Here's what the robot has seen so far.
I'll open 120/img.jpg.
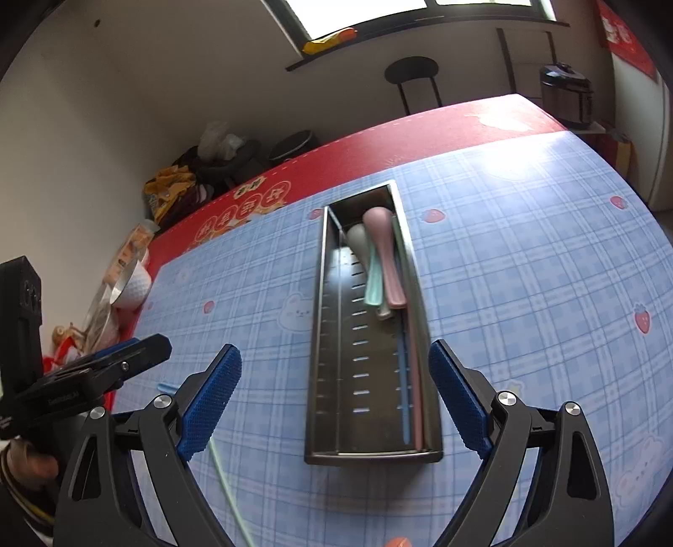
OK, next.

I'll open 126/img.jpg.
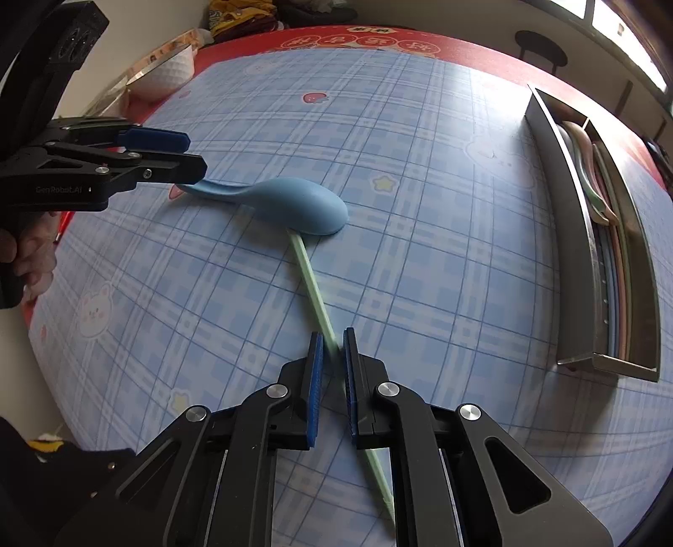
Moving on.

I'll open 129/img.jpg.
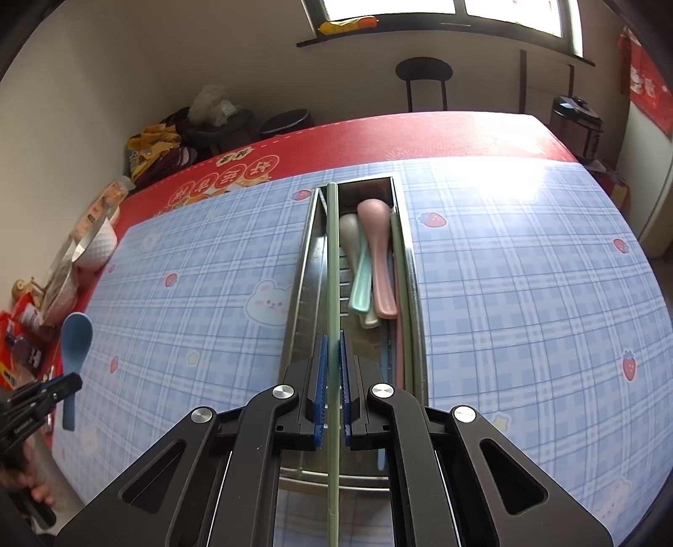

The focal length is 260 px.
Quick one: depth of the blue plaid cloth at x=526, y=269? About 19.7cm.
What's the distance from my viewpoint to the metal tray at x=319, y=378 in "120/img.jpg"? About 19.3cm.
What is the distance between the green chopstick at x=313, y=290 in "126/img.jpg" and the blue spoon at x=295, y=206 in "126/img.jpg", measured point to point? About 5.0cm.
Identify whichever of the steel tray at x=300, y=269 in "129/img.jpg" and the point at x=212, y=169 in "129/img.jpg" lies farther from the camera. The point at x=212, y=169 in "129/img.jpg".
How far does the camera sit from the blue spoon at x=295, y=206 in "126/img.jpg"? About 14.4cm.
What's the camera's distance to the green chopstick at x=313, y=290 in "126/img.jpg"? About 13.8cm.
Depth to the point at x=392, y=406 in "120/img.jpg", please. About 18.7cm.
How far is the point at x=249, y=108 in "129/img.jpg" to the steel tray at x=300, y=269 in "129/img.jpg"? About 124.2cm.
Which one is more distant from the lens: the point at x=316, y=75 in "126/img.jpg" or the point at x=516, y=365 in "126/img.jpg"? The point at x=316, y=75 in "126/img.jpg".
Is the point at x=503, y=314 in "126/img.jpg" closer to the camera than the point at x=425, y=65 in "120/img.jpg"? Yes.
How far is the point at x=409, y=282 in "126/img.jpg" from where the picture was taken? About 13.5cm.
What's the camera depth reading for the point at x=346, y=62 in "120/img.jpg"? About 86.0cm.
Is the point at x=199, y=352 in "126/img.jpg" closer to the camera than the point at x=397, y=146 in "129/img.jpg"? Yes.
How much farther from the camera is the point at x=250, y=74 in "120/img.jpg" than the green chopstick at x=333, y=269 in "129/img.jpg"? 75.8cm.
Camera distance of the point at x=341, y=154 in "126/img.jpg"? About 17.8cm.
